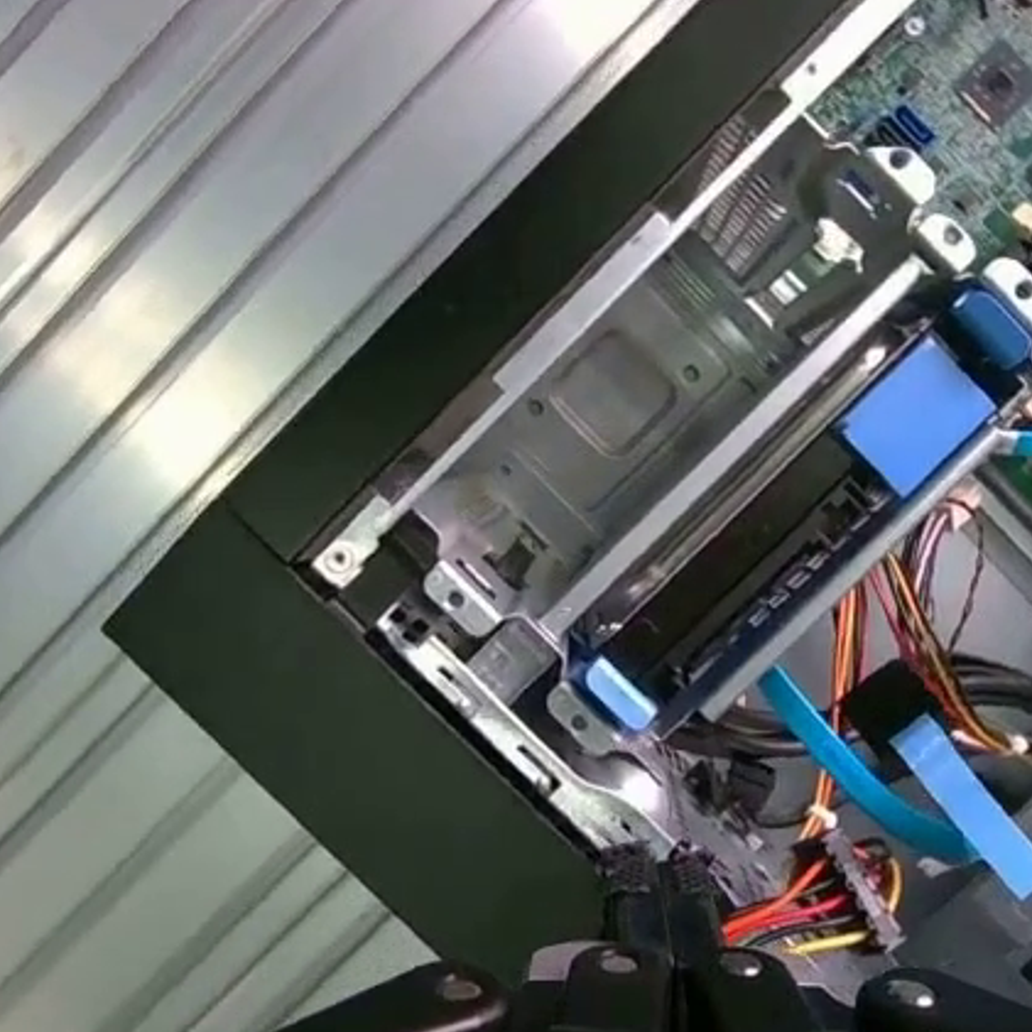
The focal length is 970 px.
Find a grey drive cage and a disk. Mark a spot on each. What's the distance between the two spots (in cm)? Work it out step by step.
Grey drive cage: at (621, 405), depth: about 34.7 cm
Disk: at (768, 567), depth: about 20.1 cm
Difference across the image: about 5.6 cm
Depth difference = 34.7 - 20.1 = 14.6 cm
Straight-line distance = sqrt(difference across the image^2 + depth difference^2) = sqrt(5.6^2 + 14.6^2) = 15.6 cm
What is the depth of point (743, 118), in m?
0.18
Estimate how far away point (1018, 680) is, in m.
0.30
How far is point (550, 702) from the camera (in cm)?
19.9
